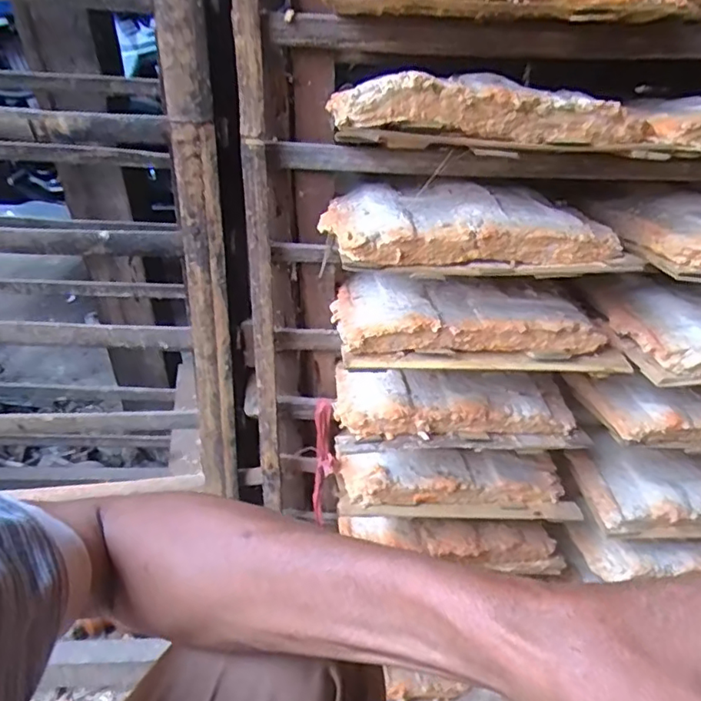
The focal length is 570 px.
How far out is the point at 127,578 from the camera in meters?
0.318

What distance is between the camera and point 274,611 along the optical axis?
0.265 m

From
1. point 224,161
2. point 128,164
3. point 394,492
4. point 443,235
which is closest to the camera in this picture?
point 443,235

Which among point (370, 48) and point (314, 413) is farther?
point (314, 413)

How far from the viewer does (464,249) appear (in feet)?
1.360

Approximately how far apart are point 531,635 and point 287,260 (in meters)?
0.376

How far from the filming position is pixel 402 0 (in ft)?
1.158

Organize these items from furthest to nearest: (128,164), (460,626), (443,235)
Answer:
(128,164) → (443,235) → (460,626)

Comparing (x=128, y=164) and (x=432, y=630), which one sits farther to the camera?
(x=128, y=164)

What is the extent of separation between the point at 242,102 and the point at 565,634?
15.63 inches

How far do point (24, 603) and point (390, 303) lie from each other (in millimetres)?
332

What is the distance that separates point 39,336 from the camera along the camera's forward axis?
552 millimetres

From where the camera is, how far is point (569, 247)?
1.371 ft

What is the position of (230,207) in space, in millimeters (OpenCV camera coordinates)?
(-100, -118, 471)

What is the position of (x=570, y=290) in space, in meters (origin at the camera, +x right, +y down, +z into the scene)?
(0.208, -0.057, 0.536)

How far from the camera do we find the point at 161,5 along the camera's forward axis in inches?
16.29

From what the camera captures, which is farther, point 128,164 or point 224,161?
point 128,164

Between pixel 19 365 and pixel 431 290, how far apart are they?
1181 millimetres

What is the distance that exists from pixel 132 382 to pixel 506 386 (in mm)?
723

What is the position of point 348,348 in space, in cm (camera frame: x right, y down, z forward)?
(-0.2, -0.2, 44.8)

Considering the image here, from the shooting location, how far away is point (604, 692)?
0.538 feet

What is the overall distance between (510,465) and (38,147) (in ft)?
2.343

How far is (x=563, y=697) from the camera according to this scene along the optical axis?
0.173 metres
